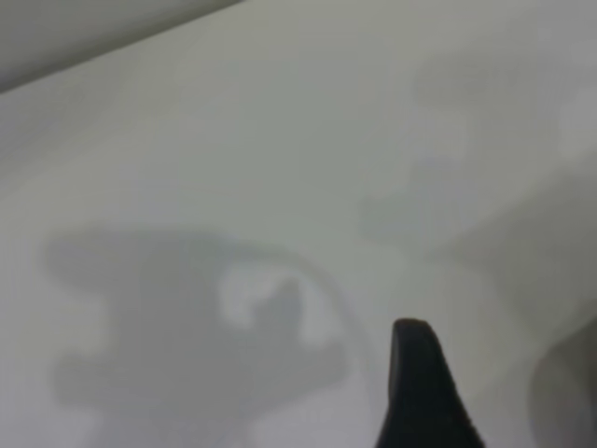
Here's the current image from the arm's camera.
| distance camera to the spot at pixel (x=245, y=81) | 35.0 cm |
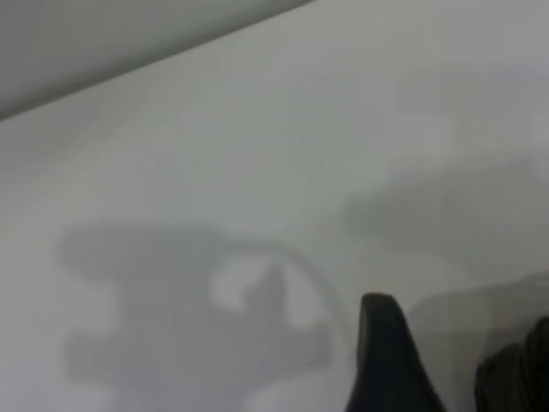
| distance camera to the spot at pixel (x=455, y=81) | 38.2 cm |
